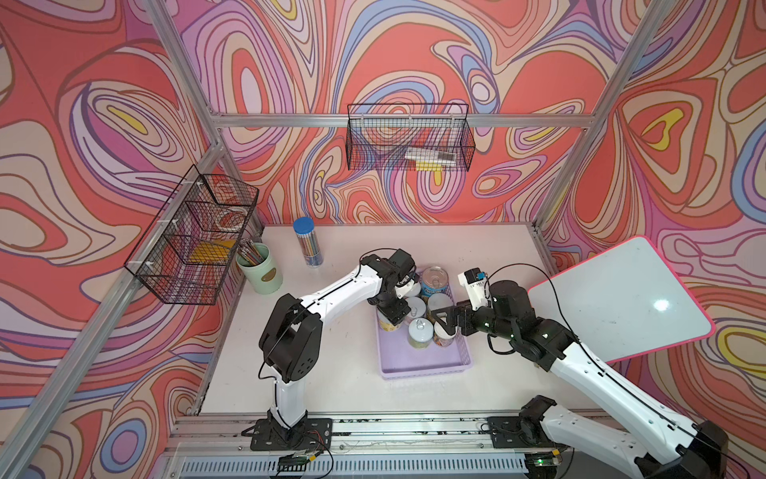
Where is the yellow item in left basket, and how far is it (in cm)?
(213, 250), 72.3 cm
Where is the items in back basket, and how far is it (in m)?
(426, 159), 0.922 m
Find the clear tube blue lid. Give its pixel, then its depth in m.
(304, 228), 0.944 m
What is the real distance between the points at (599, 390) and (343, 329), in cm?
66.0
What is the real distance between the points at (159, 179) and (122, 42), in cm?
28.3
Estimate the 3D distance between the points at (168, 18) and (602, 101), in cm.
118.2
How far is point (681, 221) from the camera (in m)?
0.67
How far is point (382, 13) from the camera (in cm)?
73.1
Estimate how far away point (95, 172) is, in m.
0.56
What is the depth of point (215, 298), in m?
0.68
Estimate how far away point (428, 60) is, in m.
0.81
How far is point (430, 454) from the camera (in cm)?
73.8
